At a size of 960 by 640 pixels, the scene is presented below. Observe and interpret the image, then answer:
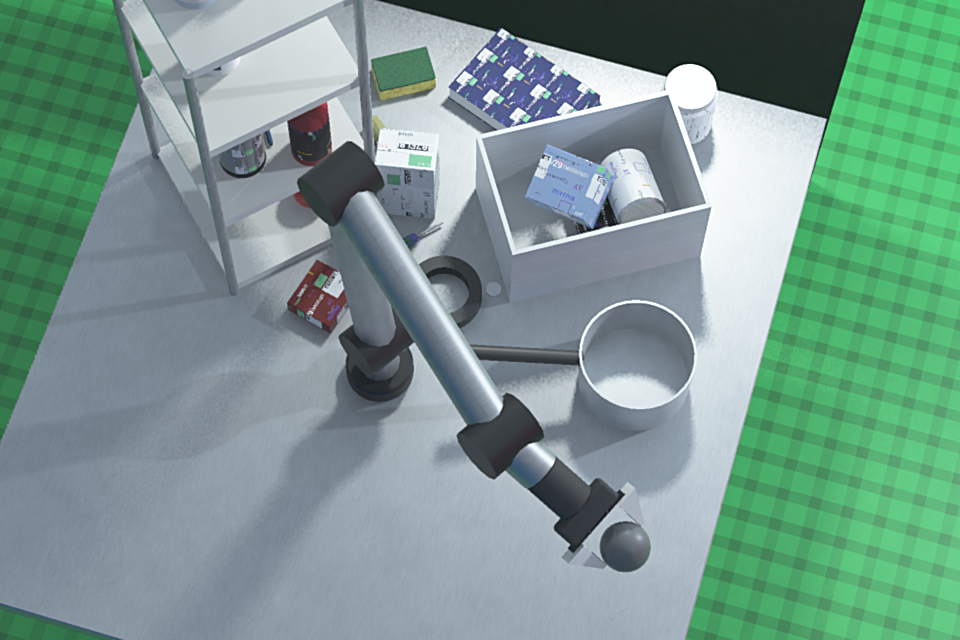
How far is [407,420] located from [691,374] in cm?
42.3

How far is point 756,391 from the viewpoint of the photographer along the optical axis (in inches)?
162.61

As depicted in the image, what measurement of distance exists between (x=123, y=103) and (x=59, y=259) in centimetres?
33.3

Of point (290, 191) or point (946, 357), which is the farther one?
point (946, 357)

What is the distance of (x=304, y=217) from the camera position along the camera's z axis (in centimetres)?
355.7

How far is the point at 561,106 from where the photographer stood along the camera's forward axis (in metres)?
3.62

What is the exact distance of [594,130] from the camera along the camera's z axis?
3.52 metres

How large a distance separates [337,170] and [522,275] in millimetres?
553

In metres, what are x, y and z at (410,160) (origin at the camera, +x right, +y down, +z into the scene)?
(-0.102, -0.234, 3.435)

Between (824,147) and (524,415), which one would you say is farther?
(824,147)

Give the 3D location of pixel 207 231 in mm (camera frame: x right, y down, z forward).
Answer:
(-412, -134, 3546)

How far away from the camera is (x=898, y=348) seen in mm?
4166

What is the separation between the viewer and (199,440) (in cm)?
343.1

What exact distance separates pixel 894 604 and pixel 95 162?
1.64 meters

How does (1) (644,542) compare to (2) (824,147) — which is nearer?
(1) (644,542)

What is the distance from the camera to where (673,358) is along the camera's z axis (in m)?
3.48

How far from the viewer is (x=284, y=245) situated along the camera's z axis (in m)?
3.54

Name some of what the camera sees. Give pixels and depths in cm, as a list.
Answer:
- pot (623, 364): 348.1 cm
- sponge (403, 73): 364.0 cm
